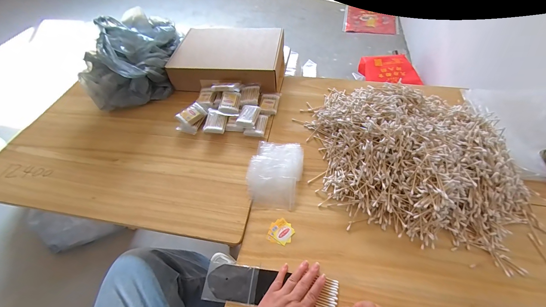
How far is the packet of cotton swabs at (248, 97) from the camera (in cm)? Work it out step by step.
Endpoints: (250, 85), (250, 105)
Physical size ≈ 6.2 cm
Size in pixels = 105 − 85 = 20 px
Focal length ≈ 230 px
Depth = focal length × physical size ÷ size in pixels = 230 × 6.2 ÷ 20 = 71.3 cm
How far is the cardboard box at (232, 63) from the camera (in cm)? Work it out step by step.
Endpoints: (165, 65), (285, 65)
Physical size ≈ 41.8 cm
Size in pixels = 285 − 165 = 120 px
Depth = focal length × physical size ÷ size in pixels = 230 × 41.8 ÷ 120 = 80.1 cm
